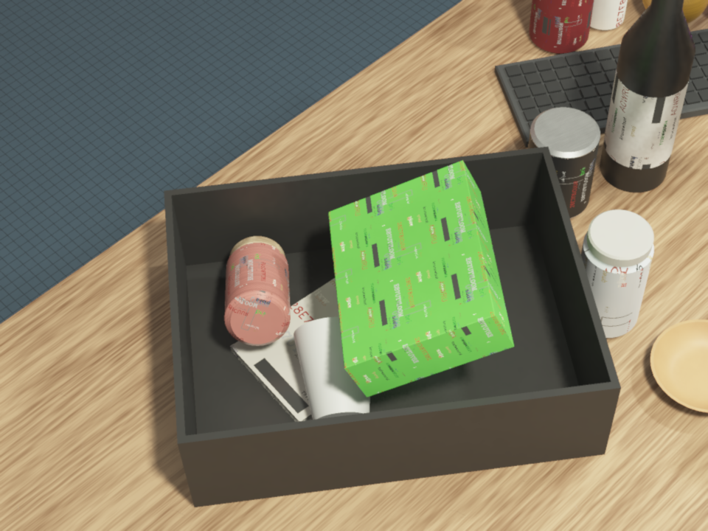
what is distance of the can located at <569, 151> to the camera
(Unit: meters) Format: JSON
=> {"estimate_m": 1.38}
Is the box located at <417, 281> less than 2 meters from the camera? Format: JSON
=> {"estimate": true}
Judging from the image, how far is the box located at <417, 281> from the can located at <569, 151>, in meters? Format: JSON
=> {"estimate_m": 0.27}
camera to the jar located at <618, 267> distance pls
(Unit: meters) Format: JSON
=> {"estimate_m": 1.27}
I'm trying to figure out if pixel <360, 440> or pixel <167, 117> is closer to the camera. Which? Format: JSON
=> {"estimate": "pixel <360, 440>"}
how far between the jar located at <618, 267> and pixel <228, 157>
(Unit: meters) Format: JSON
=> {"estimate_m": 1.50}
